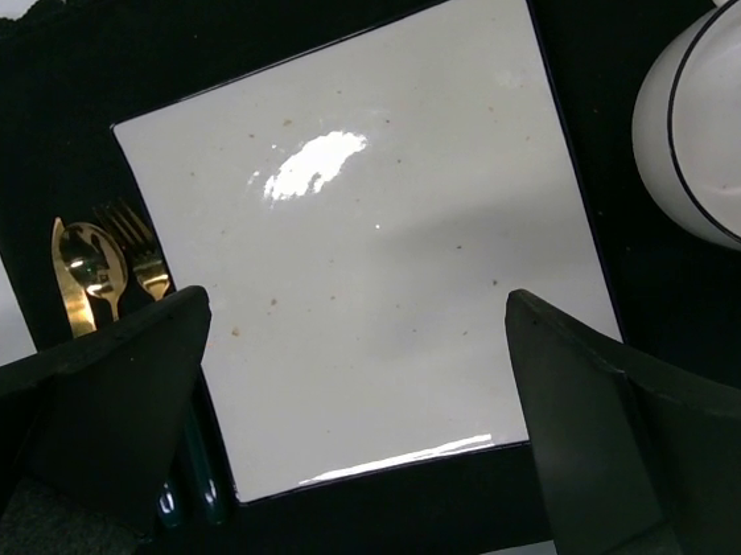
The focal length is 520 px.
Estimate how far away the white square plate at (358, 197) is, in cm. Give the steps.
Physical size ≈ 20.8 cm
Edge pixels: (315, 51), (451, 452)
Size in pixels = √((451 − 315)² + (452 − 51)²) = 423 px
Distance = focal length × physical size ÷ size in pixels = 520 × 20.8 ÷ 423 = 25.6 cm
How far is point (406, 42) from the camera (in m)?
0.241
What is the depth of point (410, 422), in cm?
26.1
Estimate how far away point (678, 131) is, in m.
0.228
